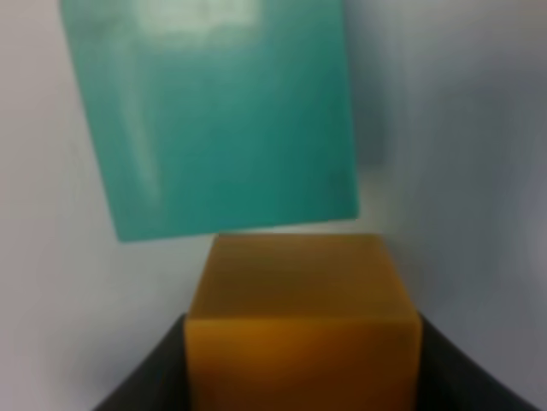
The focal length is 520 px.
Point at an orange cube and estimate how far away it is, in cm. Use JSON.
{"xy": [303, 317], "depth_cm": 9.9}
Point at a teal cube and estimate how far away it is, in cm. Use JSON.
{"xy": [222, 120], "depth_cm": 8.8}
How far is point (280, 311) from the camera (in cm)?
10.0
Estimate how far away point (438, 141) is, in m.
0.137
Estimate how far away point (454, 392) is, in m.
0.099
